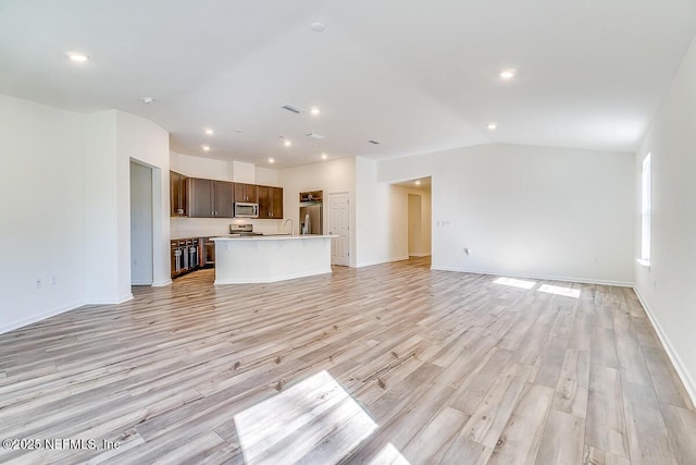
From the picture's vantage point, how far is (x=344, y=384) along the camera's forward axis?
2225mm

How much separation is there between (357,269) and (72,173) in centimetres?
570

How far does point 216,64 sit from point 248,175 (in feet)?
19.1

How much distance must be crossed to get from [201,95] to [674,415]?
17.9ft

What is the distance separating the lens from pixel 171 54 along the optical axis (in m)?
3.12

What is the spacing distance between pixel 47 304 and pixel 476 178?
7.77 m

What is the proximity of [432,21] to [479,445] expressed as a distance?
2.98 m

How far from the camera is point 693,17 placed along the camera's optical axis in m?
2.04

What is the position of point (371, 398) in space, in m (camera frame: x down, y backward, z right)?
(1.08, -2.06, 0.15)

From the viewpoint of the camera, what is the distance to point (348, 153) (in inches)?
312

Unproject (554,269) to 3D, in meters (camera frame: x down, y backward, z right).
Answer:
(0.74, -6.29, 4.11)

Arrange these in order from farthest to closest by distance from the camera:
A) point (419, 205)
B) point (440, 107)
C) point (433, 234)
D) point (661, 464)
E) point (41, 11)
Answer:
point (419, 205)
point (433, 234)
point (440, 107)
point (41, 11)
point (661, 464)

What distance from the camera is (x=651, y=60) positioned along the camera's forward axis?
2.59 m

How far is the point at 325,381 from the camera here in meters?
2.28

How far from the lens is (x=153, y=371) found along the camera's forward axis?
2.44 meters

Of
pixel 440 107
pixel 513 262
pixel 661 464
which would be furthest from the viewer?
pixel 513 262

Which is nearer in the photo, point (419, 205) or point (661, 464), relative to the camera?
point (661, 464)

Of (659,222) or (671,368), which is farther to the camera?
(659,222)

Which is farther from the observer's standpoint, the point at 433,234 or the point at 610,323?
the point at 433,234

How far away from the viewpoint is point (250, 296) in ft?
16.3

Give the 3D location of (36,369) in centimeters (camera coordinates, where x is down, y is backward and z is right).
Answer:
(109, -250, -248)

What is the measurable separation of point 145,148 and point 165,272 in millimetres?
2300

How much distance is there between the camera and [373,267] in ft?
27.4
